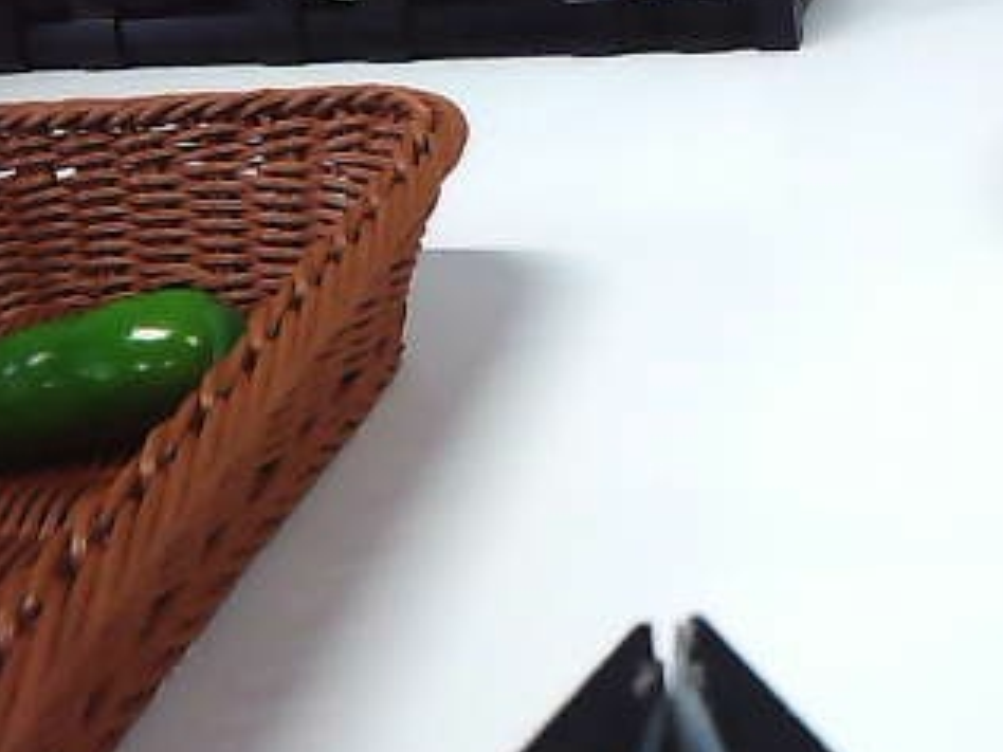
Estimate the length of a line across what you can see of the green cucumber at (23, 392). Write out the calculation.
Physical size ≈ 3.2 cm
Endpoints: (6, 334), (45, 465)
Size in the image = √((45 - 6)² + (465 - 334)²) = 137 px
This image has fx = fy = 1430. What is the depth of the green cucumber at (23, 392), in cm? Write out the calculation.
Distance from the camera = focal length × physical size / size in the image = 1430 × 3.2 / 137 = 33.4 cm
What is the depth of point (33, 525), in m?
0.33
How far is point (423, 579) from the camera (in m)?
0.32
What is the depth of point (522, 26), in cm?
59.5
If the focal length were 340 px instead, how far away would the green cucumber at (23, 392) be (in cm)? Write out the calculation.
Distance from the camera = focal length × physical size / size in the image = 340 × 3.2 / 137 = 7.9 cm
